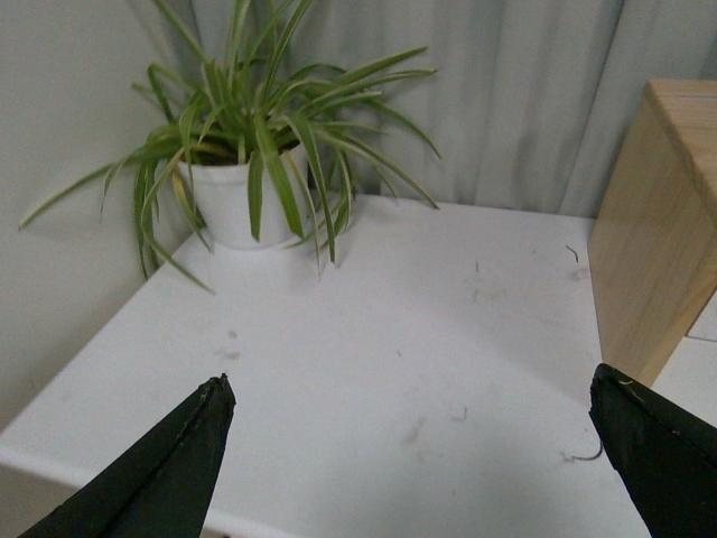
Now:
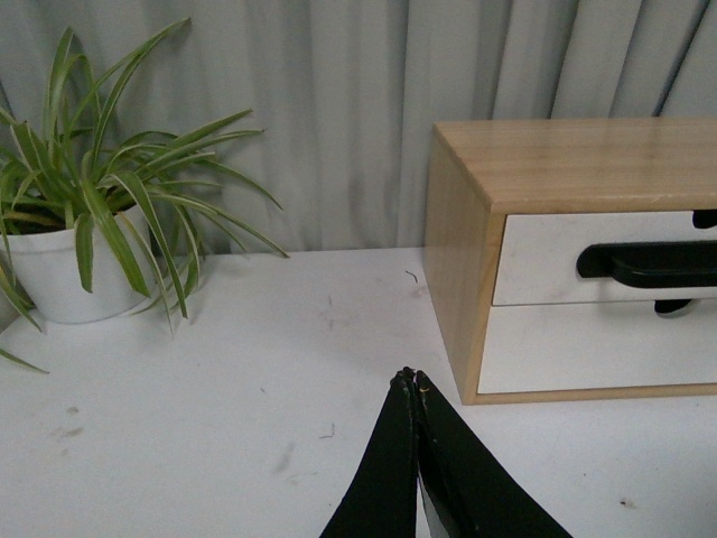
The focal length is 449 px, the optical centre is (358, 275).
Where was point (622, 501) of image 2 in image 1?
out of view
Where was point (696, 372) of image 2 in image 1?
out of view
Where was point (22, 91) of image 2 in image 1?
[210, 18]
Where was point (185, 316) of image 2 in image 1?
[332, 259]
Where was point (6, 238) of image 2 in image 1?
[190, 167]
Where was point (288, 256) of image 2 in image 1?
[438, 207]
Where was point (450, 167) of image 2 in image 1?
[664, 149]
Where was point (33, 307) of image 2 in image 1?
[203, 226]
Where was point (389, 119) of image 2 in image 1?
[587, 67]
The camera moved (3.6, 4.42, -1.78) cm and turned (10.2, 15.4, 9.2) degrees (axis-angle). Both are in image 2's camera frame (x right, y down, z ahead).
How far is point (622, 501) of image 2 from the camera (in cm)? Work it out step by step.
Match in image 1: out of view, so can't triangulate
Depth ≈ 33.5 cm
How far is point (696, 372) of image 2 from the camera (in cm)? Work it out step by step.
Match in image 1: out of view, so can't triangulate
Depth ≈ 40.1 cm
